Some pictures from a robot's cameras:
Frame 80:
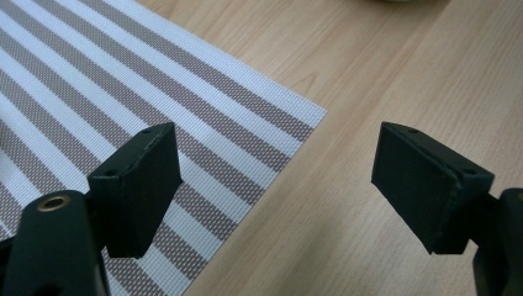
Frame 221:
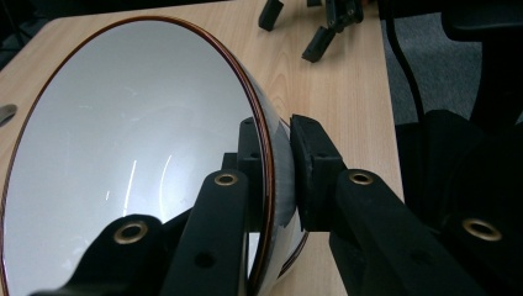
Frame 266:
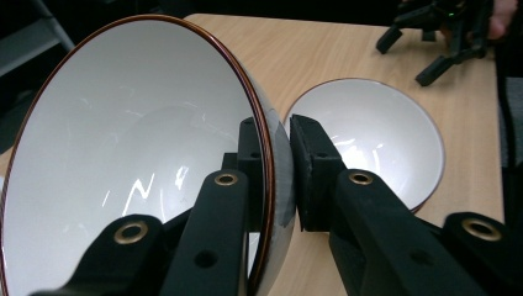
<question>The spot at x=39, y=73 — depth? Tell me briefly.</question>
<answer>I'd estimate 1912 millimetres.</answer>
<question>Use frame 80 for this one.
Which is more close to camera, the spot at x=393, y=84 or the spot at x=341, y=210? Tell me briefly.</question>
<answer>The spot at x=341, y=210, I think.</answer>
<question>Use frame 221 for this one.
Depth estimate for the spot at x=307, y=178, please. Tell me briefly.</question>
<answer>Somewhere near 84 millimetres.</answer>
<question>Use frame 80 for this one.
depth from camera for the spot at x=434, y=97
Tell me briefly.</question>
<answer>Roughly 159 millimetres.</answer>
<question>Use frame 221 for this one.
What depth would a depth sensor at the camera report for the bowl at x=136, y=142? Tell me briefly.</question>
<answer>180 millimetres or so.</answer>
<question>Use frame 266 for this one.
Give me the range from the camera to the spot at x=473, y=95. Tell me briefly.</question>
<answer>Somewhere near 332 millimetres.</answer>
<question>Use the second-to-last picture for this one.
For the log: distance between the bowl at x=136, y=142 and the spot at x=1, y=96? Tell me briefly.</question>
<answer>About 403 millimetres, straight-line.</answer>
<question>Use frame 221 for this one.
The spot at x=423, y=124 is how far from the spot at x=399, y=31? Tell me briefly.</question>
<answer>Somewhere around 1020 millimetres.</answer>
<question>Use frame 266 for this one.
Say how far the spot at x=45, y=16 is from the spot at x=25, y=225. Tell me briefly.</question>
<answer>Approximately 2330 millimetres.</answer>
